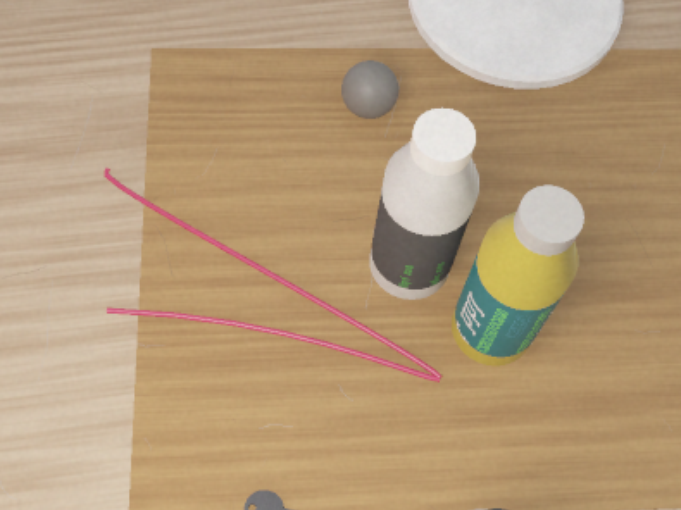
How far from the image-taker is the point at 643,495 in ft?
1.71

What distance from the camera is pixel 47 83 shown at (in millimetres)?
621

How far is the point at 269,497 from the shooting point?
50.9cm

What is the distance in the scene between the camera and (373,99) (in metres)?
0.59

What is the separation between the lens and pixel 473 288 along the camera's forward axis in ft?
1.63

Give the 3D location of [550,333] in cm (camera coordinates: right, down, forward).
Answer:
(12.5, 4.6, 56.2)

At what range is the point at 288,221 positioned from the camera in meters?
0.58

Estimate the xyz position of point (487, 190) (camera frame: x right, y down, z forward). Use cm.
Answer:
(9.3, -4.1, 60.2)

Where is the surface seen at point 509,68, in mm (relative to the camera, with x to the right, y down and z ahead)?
(112, -123, 627)

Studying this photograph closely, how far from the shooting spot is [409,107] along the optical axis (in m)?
0.63

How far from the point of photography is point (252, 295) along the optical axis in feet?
1.85

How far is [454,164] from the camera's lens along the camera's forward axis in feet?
1.47
